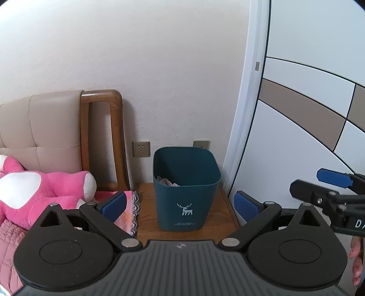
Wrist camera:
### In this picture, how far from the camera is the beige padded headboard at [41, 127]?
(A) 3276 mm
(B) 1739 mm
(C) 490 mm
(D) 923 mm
C

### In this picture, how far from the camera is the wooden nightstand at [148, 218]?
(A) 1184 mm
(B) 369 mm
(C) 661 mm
C

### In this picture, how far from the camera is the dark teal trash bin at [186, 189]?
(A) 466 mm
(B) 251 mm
A

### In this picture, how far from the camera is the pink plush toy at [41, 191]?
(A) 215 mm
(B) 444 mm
B

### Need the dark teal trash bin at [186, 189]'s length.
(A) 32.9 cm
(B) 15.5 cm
A

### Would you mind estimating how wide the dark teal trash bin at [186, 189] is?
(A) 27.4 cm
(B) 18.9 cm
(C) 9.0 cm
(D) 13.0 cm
B

